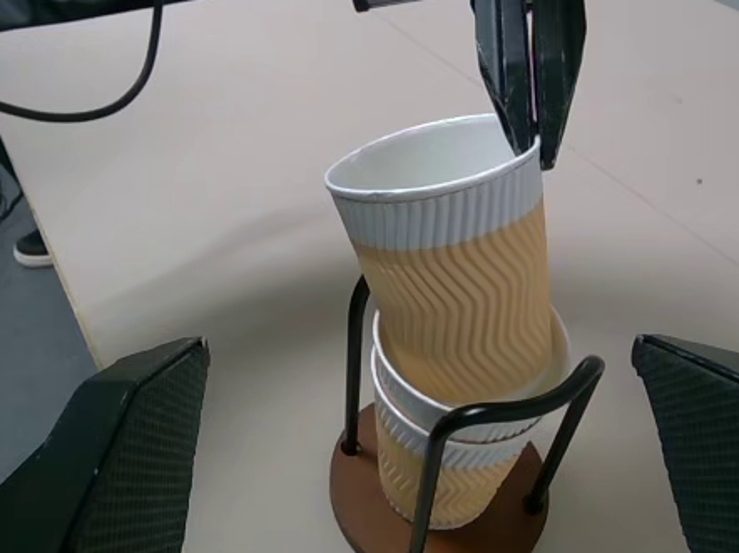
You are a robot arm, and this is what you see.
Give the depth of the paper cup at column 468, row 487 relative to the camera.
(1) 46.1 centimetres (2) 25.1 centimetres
(2)

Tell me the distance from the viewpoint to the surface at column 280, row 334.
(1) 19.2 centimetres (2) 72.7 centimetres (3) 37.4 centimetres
(3)

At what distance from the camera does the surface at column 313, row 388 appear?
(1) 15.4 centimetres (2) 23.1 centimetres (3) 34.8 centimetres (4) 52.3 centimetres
(3)

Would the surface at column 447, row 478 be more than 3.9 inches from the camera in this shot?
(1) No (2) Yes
(2)

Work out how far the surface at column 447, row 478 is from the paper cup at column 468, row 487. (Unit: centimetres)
1.3 centimetres

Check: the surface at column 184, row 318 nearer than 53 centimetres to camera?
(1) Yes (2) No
(1)

